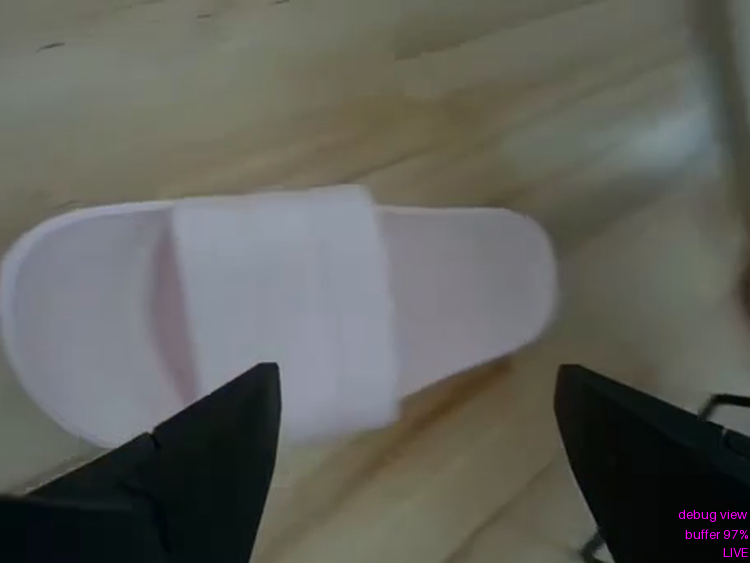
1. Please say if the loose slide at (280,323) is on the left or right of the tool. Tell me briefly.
The loose slide at (280,323) lies to the gripper's left.
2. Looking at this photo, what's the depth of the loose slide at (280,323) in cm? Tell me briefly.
The depth of the loose slide at (280,323) is 18.1 centimetres.
